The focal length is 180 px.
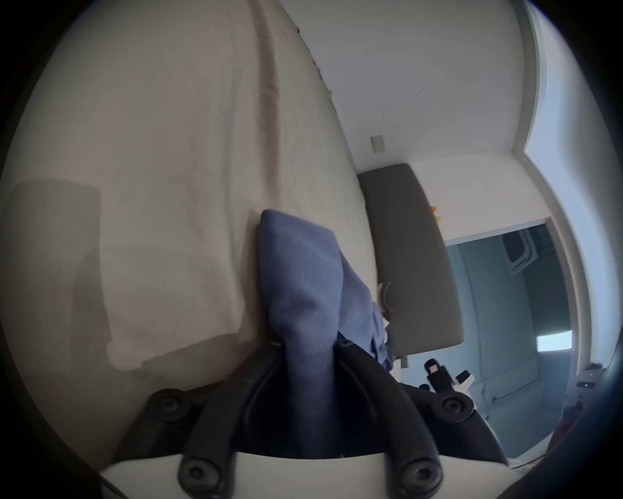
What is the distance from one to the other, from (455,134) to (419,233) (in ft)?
3.407

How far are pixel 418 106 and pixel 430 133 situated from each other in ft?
0.921

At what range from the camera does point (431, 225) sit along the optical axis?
1094 mm

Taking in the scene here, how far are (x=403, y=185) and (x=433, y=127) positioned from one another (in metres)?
0.591

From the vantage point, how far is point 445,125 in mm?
1031

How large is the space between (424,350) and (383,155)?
59.36 inches

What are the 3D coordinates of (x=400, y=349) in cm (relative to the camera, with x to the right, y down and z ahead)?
(49.6, 55.1, 86.4)

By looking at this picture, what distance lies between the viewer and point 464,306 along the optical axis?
9.689 feet

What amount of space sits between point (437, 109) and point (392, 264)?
50.22 inches

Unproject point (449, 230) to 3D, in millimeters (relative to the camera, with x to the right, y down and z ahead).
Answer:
(981, -143, 1081)

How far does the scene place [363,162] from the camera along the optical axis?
1.495 meters

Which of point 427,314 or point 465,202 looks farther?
point 465,202

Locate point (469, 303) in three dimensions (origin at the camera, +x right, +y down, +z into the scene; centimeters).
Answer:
(338.9, 114.8, 292.2)

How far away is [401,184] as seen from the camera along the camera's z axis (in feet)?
4.392

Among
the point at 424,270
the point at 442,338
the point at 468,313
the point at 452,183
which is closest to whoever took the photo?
the point at 442,338

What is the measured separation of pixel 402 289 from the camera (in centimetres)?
100.9

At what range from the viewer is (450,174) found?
123.6 centimetres

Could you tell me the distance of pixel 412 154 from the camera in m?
1.357

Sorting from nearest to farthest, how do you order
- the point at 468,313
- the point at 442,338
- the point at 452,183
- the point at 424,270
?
1. the point at 442,338
2. the point at 424,270
3. the point at 452,183
4. the point at 468,313

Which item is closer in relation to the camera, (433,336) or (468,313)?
(433,336)

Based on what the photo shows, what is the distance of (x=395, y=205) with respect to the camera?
1.280 metres

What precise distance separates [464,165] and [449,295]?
49.44 inches

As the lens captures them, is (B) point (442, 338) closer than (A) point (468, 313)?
Yes
